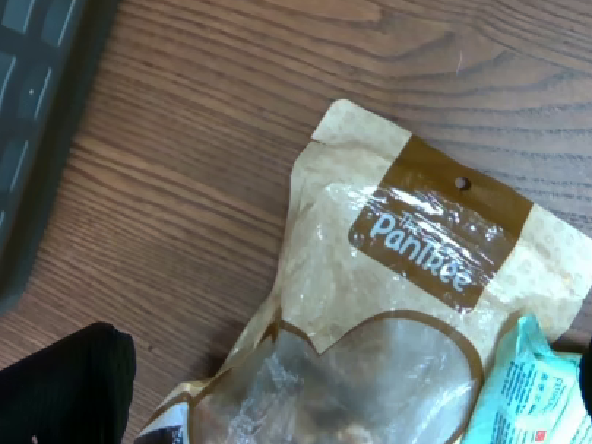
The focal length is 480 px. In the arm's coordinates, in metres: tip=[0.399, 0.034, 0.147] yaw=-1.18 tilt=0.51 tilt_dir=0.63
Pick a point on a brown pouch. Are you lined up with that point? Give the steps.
Brown pouch: at (424, 256)
Where the gripper would land: (385, 267)
Gap right in the picture ≈ 0.018 m
Gap up in the picture ≈ 0.006 m
Picture right, in the arm's axes = (cos(yaw), sin(yaw)) = (cos(-1.18), sin(-1.18)) = (0.381, -0.925)
Picture up, in the arm's axes = (-sin(yaw), cos(yaw)) = (0.925, 0.381)
Move = gap right × picture right + gap up × picture up = 0.018 × (0.381, -0.925) + 0.006 × (0.925, 0.381) = (0.012, -0.014) m
Target = tip + move = (0.399, 0.034) + (0.012, -0.014) = (0.411, 0.020) m
Distance to move = √(0.012² + (-0.014)²) = 0.018 m
Lined up (within 0.02 m)? 0.018 < 0.02, so yes
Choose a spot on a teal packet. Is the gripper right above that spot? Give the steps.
Teal packet: at (531, 411)
Where the gripper would land: (385, 267)
Gap right in the picture ≈ 0.064 m
Gap up in the picture ≈ -0.060 m
Picture right, in the arm's axes = (cos(yaw), sin(yaw)) = (cos(-1.18), sin(-1.18)) = (0.381, -0.925)
Picture up, in the arm's axes = (-sin(yaw), cos(yaw)) = (0.925, 0.381)
Move = gap right × picture right + gap up × picture up = 0.064 × (0.381, -0.925) + (-0.060) × (0.925, 0.381) = (-0.031, -0.082) m
Target = tip + move = (0.399, 0.034) + (-0.031, -0.082) = (0.368, -0.048) m
Distance to move = √((-0.031)² + (-0.082)²) = 0.088 m
Lined up (within 0.02 m)? 0.088 ≥ 0.02, so no
